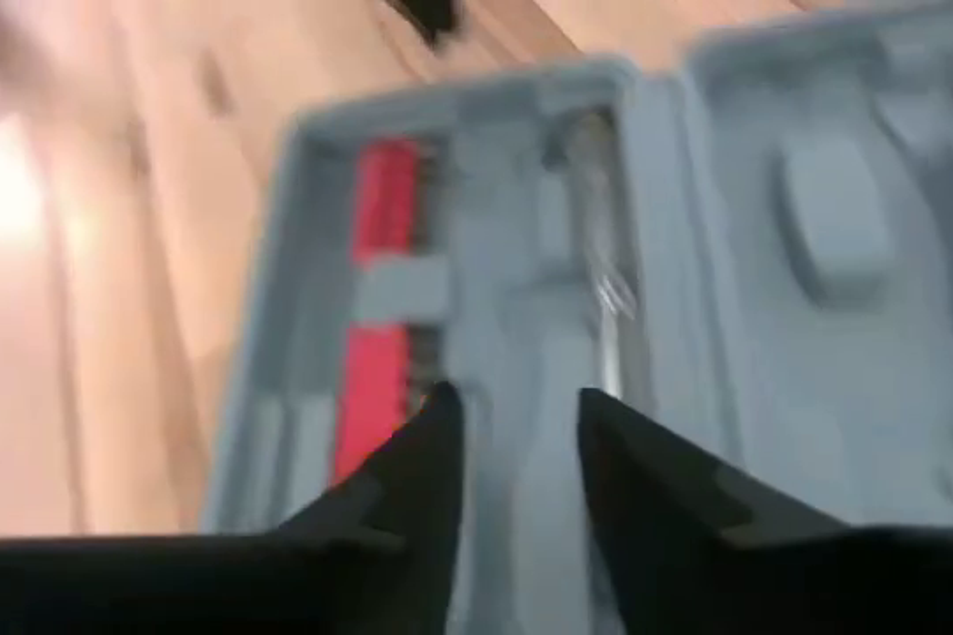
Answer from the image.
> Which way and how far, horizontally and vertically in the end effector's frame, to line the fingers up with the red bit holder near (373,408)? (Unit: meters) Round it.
left by 0.04 meters and down by 0.02 meters
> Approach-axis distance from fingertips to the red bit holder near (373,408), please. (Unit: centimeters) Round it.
4 centimeters
